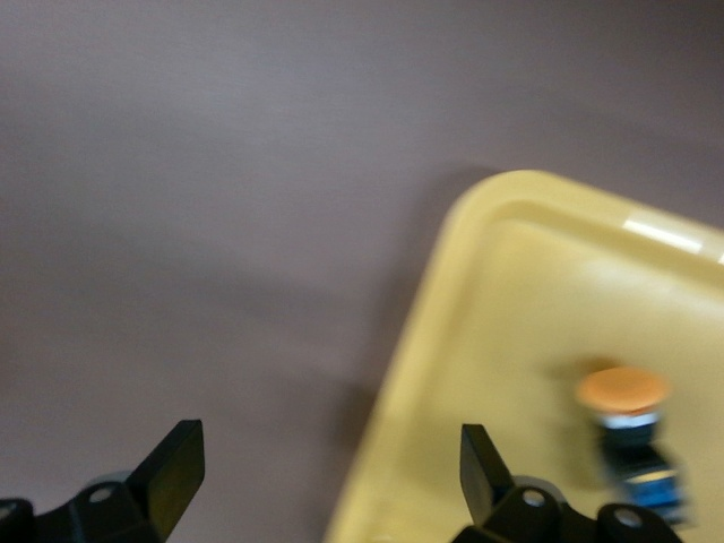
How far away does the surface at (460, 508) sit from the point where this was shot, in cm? Looks like 26.7cm.
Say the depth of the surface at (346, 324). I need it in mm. Somewhere near 256mm.
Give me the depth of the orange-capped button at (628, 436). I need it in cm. Approximately 21.8cm.
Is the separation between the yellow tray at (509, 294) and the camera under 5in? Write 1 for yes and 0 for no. 0
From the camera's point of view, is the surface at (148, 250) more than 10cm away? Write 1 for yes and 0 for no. 1
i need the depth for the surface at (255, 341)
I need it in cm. Maybe 26.4cm.
